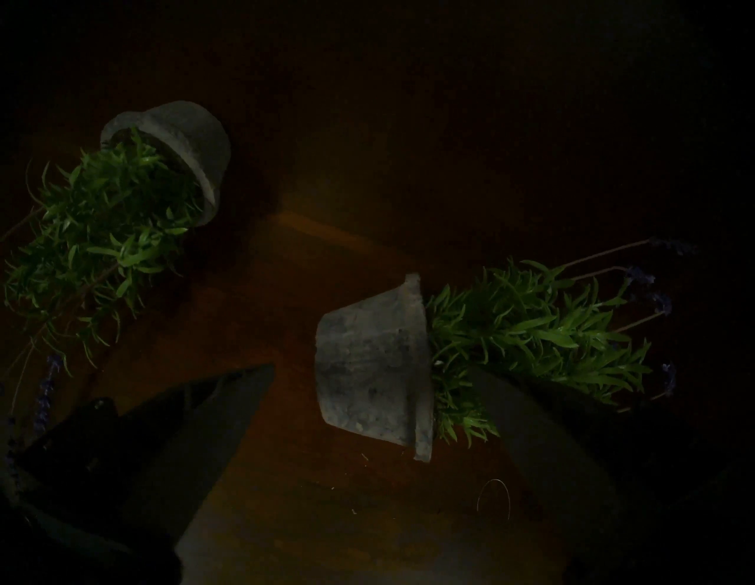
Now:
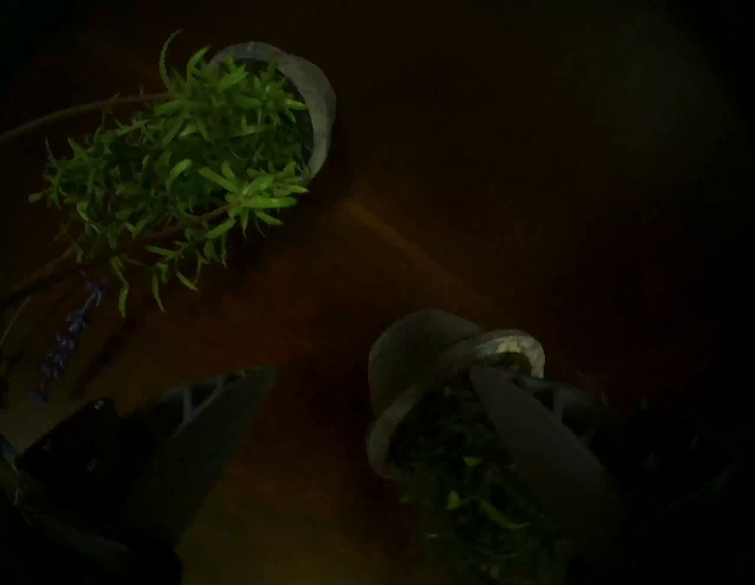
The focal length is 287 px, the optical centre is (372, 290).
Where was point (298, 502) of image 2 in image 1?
[240, 511]
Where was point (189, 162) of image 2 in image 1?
[77, 246]
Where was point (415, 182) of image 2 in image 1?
[324, 175]
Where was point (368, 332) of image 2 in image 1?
[302, 339]
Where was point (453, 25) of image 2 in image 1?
[278, 13]
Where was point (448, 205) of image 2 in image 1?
[365, 187]
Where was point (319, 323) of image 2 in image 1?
[249, 342]
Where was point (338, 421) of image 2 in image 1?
[273, 433]
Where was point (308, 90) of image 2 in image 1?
[168, 137]
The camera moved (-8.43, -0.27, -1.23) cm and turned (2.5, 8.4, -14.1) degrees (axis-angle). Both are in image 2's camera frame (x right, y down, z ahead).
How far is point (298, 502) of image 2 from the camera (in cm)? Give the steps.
In image 1: (240, 511)
Lens distortion: too large to triangulate
Depth by eye: about 13.4 cm
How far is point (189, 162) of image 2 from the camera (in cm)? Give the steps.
In image 1: (77, 246)
Lens distortion: too large to triangulate
Depth by eye: about 11.1 cm
